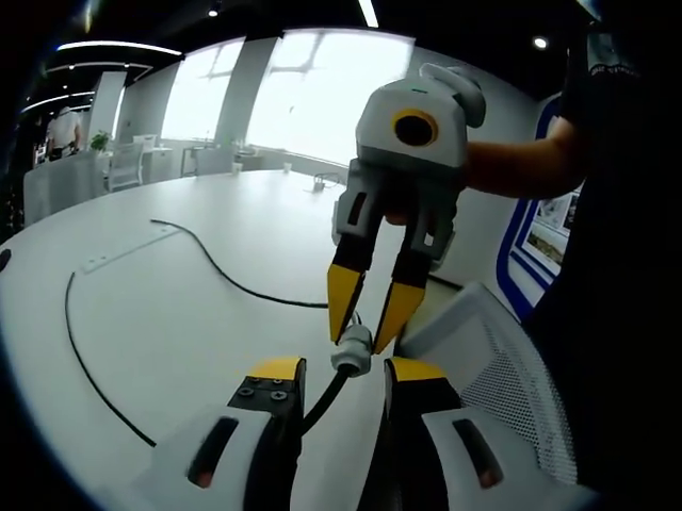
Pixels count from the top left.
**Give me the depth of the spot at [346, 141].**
2375mm.

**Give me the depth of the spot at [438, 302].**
2100mm.

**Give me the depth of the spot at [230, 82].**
2389mm.

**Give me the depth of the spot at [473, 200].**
2021mm.

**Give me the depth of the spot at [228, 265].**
422mm.

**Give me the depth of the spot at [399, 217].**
185mm.

